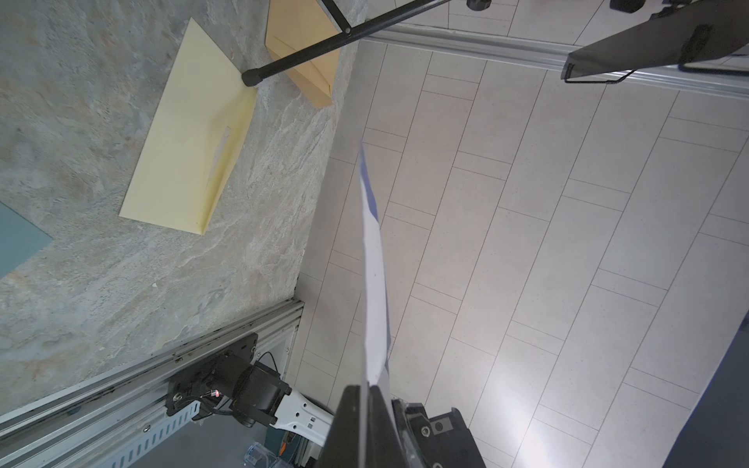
camera to the envelope at (206, 104) distance pls
In cm, please. Roughly is fine. -> 33
Can you estimate how long the envelope at (206, 104) is, in cm? Roughly is fine. -> 22
